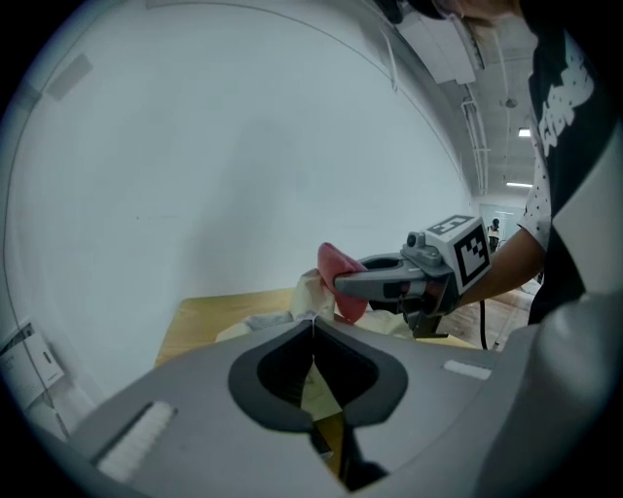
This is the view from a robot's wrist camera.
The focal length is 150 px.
**Between the point at (362, 308) and the point at (238, 221), which is at greater depth?**
The point at (238, 221), it's more distant.

**Which is farther away in this picture, the point at (395, 293) or the point at (367, 241)?**
The point at (367, 241).

**what is distance of the pink cloth at (337, 271) to the camera**
Looks like 18 centimeters.

**Which has the larger distance to the camera, the point at (445, 242) or the point at (340, 179)?**
The more distant is the point at (340, 179).

**Checking: how far is the point at (192, 332) from my camera right now?**
Estimated at 24 centimeters.

